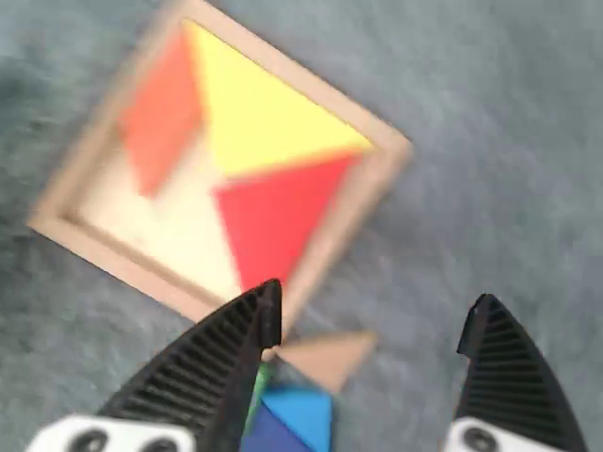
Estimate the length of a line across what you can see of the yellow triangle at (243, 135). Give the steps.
Real size ~ 4.7 cm
Edge pixels: (221, 170), (280, 81)
Apparent size = sqrt((280 - 221)**2 + (170 - 81)**2) = 107 px
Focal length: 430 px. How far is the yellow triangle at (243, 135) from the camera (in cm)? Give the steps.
Distance from the camera = focal length * real size / apparent size = 430 * 4.7 / 107 = 18.9 cm
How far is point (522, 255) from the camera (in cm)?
20.4
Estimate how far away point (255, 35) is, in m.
0.19
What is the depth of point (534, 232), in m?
0.20
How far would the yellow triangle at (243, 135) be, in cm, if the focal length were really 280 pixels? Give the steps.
Distance from the camera = focal length * real size / apparent size = 280 * 4.7 / 107 = 12.3 cm
